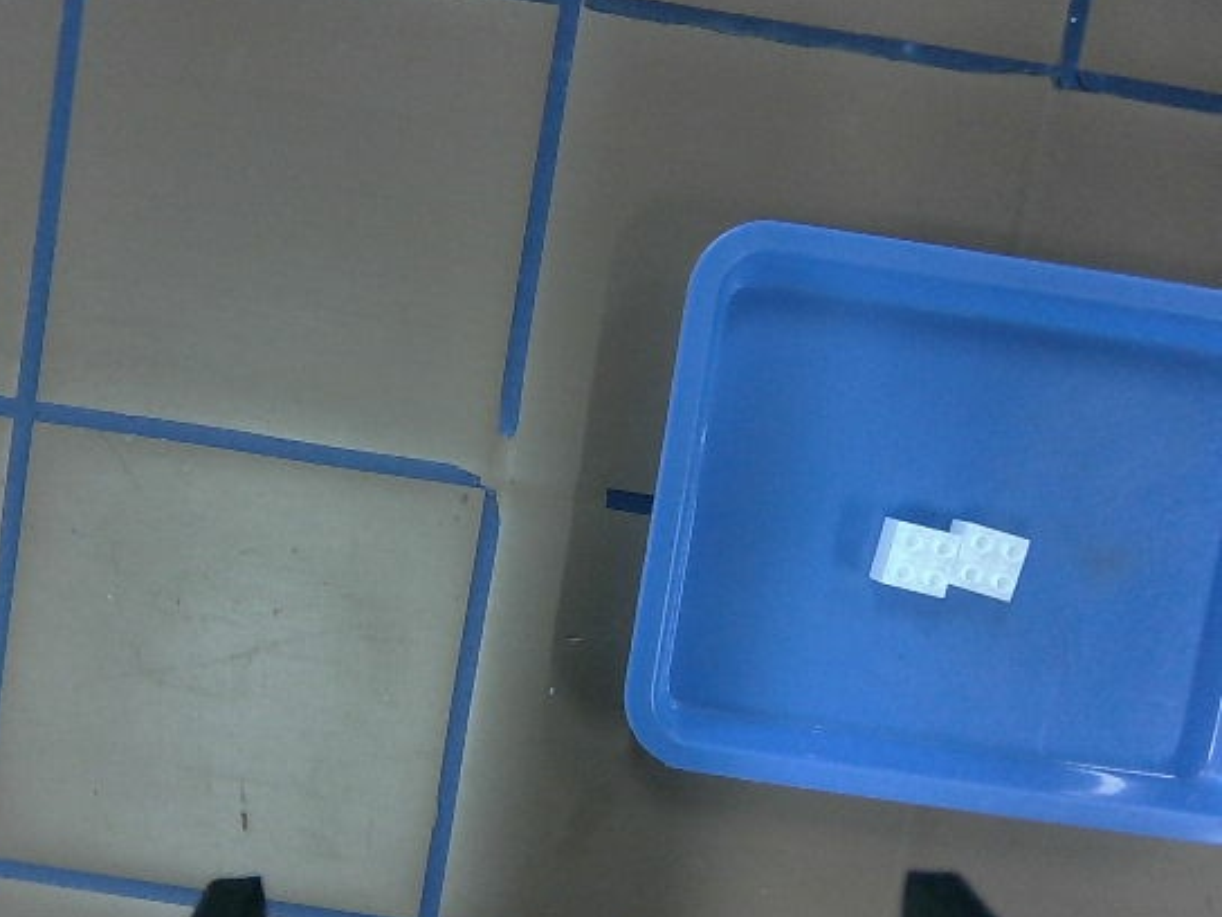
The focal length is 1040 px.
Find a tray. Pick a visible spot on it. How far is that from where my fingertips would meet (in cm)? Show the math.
Where the fingertips would meet: at (589, 885), depth ≈ 16.0 cm
Tray: at (865, 378), depth ≈ 51.9 cm
Forward = object depth - fingertip depth = 51.9 - 16.0 = 35.9 cm
Right of the fingertips ≈ 16.5 cm
Down from the fingertips ≈ -12.2 cm
Total distance = sqrt(forward^2 + right^2 + down^2) = sqrt(35.9^2 + 16.5^2 + (-12.2)^2) = 41.4 cm
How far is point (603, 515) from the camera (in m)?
0.526
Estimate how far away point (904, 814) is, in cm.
53.8
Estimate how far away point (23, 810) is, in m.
0.540
